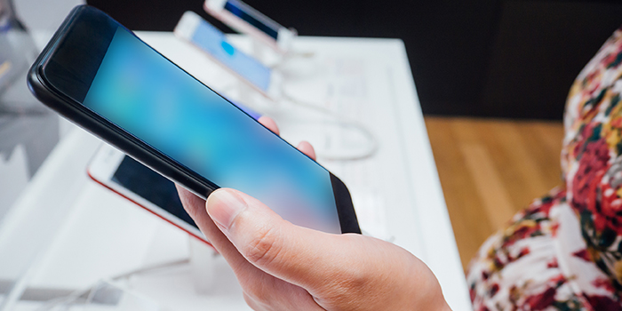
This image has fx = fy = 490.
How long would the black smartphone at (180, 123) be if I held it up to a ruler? 145 mm
